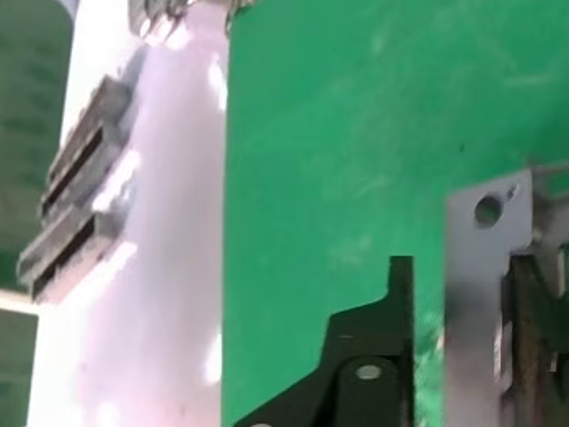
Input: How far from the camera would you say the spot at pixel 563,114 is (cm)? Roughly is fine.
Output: 19 centimetres.
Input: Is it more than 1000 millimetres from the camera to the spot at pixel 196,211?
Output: No.
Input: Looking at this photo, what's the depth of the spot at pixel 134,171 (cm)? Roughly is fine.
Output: Estimated at 64 centimetres.
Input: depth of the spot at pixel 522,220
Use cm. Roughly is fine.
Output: The camera is 16 centimetres from the spot at pixel 522,220.
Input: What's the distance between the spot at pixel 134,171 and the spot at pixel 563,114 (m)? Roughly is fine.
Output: About 0.49 metres apart.
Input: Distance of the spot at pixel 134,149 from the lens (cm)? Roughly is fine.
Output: It's roughly 65 centimetres from the lens.
